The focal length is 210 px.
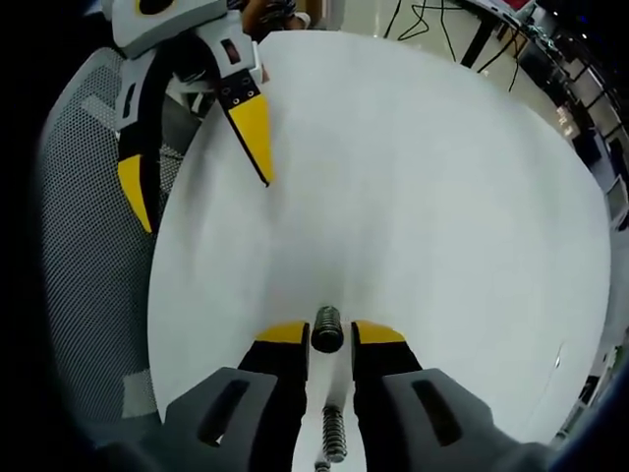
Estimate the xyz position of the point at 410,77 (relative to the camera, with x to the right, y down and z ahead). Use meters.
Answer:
(0.112, -0.201, 0.193)

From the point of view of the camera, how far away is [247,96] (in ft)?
0.29

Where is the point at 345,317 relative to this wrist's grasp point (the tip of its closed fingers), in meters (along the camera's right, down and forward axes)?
(0.013, -0.002, 0.015)

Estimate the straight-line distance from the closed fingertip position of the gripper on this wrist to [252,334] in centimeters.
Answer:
6.2

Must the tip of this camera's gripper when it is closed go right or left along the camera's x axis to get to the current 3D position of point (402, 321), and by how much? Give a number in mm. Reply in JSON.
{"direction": "right", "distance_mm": 56}

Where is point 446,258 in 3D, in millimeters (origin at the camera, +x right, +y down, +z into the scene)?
(101, 20, 148)

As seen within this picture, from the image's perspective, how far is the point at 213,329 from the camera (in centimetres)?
14.1

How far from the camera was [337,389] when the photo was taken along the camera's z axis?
12.8 centimetres

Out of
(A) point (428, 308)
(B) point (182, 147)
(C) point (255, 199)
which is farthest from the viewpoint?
(B) point (182, 147)

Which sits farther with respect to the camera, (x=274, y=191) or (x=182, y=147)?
(x=182, y=147)

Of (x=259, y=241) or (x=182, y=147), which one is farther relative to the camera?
(x=182, y=147)

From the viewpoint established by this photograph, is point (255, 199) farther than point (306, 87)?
No

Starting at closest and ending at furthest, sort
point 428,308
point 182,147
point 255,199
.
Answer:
point 428,308, point 255,199, point 182,147

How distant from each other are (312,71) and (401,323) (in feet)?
0.91

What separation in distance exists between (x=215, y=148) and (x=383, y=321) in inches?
8.47

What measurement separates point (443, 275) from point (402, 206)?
6.6 cm

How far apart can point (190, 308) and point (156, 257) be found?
0.212 ft

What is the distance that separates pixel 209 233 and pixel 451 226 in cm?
20.5

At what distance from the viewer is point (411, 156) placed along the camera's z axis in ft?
0.55

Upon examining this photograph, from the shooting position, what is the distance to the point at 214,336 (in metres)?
0.14

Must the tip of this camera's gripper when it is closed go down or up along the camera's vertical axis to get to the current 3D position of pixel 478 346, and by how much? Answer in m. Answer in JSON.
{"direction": "down", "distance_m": 0.041}

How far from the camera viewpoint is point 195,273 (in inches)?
5.95

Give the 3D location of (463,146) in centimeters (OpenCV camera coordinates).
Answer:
(15.0, -9.4, 17.0)

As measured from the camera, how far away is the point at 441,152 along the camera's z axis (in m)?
0.17

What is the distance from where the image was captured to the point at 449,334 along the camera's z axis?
13.4cm

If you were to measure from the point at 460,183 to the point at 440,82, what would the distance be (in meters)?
0.17

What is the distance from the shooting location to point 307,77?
0.19m
